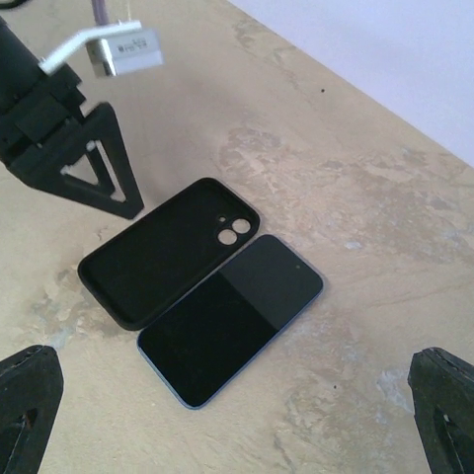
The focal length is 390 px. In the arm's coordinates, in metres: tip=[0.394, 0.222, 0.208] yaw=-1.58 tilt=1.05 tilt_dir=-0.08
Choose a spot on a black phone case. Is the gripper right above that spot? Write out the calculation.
Black phone case: pixel (151, 264)
Going straight down, the gripper lands at: (203, 445)
Error right in the picture ≈ -0.048 m
Error up in the picture ≈ 0.132 m
Picture right, in the arm's axes = (cos(yaw), sin(yaw)) = (cos(-1.58), sin(-1.58)) = (-0.009, -1.000)
Picture up, in the arm's axes = (-sin(yaw), cos(yaw)) = (1.000, -0.009)
Move = error right × picture right + error up × picture up = -0.048 × (-0.009, -1.000) + 0.132 × (1.000, -0.009) = (0.132, 0.047) m
New position = tip + move = (0.394, 0.222) + (0.132, 0.047) = (0.526, 0.269) m
Distance to move = √(0.132² + 0.047²) = 0.140 m
Lined up (within 0.02 m)? 0.140 ≥ 0.02, so no
